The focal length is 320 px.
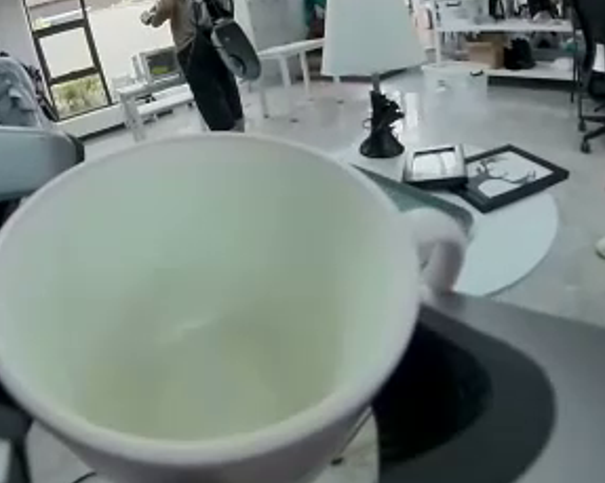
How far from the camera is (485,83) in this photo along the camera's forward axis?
290.4cm

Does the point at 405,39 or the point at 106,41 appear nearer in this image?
the point at 405,39

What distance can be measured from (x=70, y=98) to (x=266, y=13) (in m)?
3.383

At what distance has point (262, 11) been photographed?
12.969 ft

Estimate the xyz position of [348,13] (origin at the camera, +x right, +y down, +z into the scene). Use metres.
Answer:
(0.112, -0.399, 0.501)

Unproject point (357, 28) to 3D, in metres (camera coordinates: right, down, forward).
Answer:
(0.123, -0.369, 0.509)

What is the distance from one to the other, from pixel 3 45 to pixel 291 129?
4.178 meters

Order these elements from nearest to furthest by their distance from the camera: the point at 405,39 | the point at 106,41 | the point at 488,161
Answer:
the point at 405,39 < the point at 488,161 < the point at 106,41

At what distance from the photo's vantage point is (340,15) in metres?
0.511

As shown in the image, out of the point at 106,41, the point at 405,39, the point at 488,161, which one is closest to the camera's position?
the point at 405,39

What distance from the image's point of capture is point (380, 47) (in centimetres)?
51.6

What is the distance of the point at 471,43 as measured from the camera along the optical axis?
2988 millimetres

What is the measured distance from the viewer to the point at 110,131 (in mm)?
3873

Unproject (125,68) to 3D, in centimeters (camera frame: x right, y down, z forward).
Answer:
(-256.7, -248.4, 372.0)

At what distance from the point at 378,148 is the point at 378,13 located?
28.5 cm

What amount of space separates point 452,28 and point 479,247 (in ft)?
11.835

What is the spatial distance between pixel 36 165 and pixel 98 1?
5170 millimetres

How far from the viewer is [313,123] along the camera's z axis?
3056 millimetres

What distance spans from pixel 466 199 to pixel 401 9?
35.2 centimetres

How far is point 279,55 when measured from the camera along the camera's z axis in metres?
2.801

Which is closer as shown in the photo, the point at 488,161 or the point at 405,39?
the point at 405,39

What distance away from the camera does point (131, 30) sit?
3.499m
